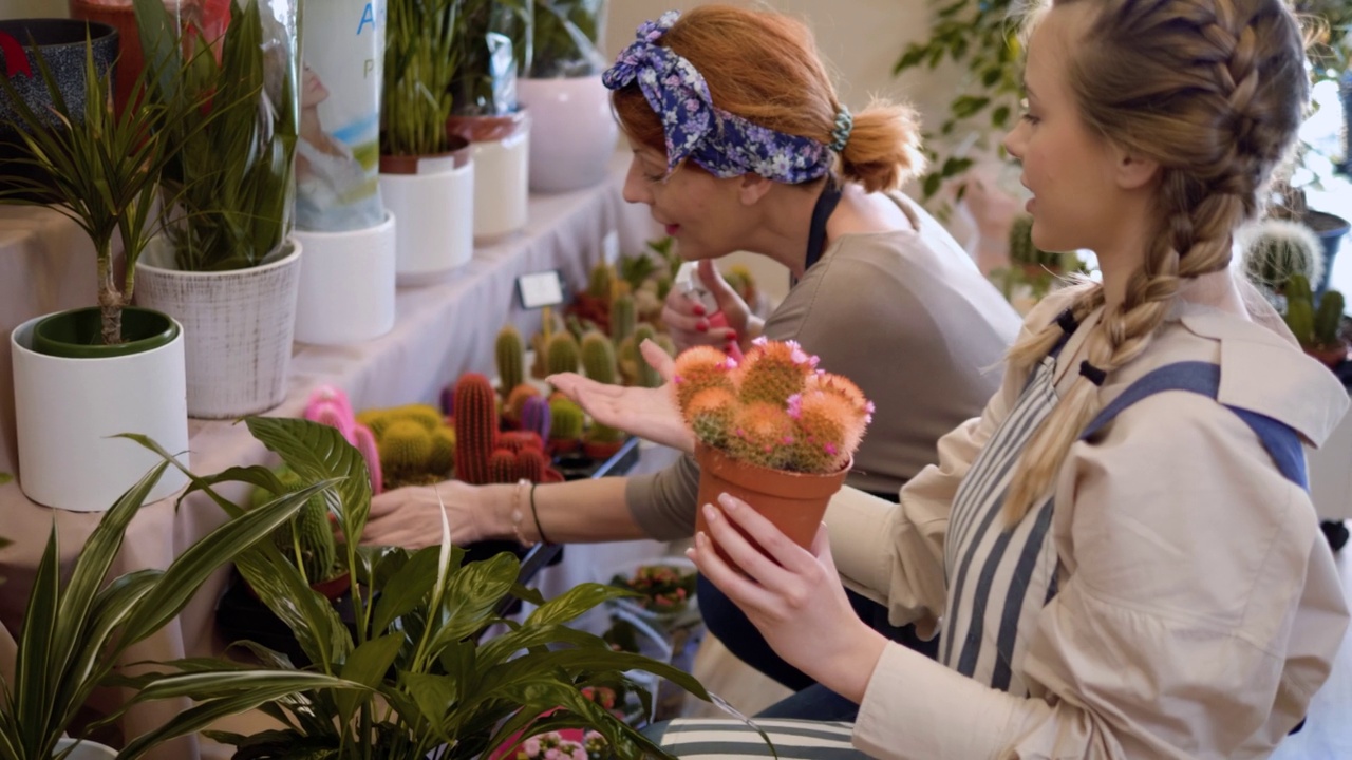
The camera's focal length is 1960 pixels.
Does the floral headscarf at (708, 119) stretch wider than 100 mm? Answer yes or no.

No

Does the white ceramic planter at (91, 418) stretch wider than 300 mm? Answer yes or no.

No

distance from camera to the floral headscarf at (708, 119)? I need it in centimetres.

I'd say 191.7 cm.

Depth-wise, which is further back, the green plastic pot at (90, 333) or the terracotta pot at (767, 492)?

That would be the green plastic pot.

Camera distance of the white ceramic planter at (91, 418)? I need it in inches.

Estimated at 65.5 in.

